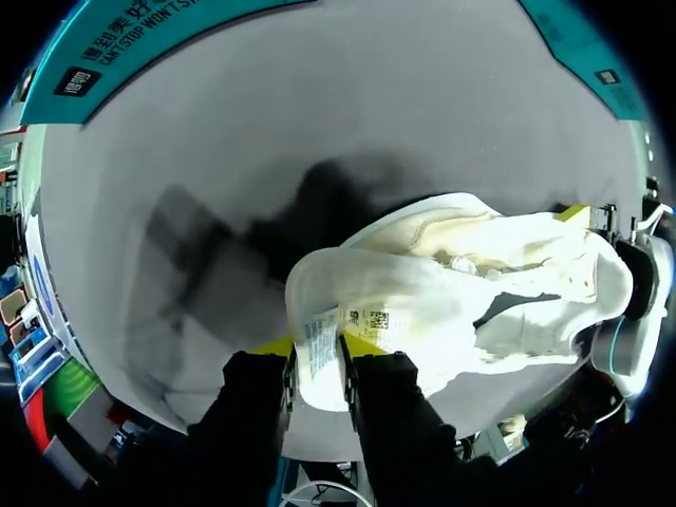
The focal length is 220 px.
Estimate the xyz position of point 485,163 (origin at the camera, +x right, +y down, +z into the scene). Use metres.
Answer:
(0.125, -0.072, 0.138)

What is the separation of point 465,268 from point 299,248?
0.12m

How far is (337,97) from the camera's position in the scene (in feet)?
0.43

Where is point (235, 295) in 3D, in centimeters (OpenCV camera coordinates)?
(-8.2, 3.6, 17.7)

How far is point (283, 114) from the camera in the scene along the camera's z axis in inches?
5.38

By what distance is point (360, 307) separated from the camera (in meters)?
0.14

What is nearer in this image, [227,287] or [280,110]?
[280,110]

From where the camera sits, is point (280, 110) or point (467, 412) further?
point (467, 412)

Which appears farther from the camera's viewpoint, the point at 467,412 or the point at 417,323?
the point at 467,412

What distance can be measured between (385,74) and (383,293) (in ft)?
0.52

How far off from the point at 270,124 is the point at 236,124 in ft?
0.10

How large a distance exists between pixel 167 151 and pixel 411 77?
211mm

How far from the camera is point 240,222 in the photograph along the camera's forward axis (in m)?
0.16

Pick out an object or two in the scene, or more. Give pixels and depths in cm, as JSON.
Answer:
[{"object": "pulled-out tongue", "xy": [369, 296], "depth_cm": 13.6}]

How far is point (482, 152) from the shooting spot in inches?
5.35

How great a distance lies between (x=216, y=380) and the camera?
21.3 centimetres

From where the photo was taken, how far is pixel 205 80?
0.13 meters

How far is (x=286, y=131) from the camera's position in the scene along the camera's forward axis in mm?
140
